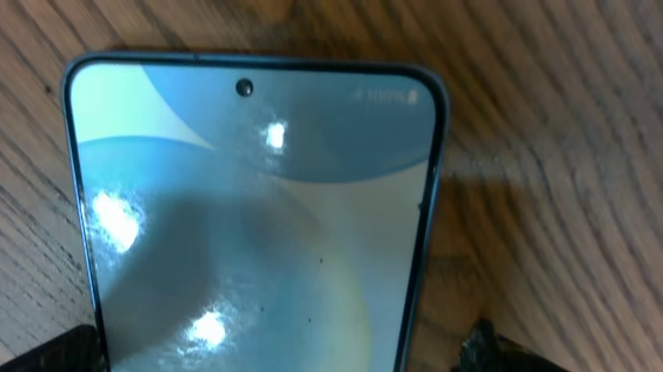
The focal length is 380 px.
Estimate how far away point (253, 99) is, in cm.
7.6
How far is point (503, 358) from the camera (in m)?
0.08
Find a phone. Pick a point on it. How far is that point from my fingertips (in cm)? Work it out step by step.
Where the fingertips would meet: pixel (286, 347), depth ≈ 9.5 cm
Phone: pixel (256, 160), depth ≈ 8.1 cm
Forward = object depth − fingertip depth = 8.1 − 9.5 = -1.4 cm
Right of the fingertips ≈ -0.6 cm
Down from the fingertips ≈ -4.5 cm
Total distance = √(forward² + right² + down²) = √((-1.4)² + (-0.6)² + (-4.5)²) = 4.8 cm
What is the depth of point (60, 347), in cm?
7.9
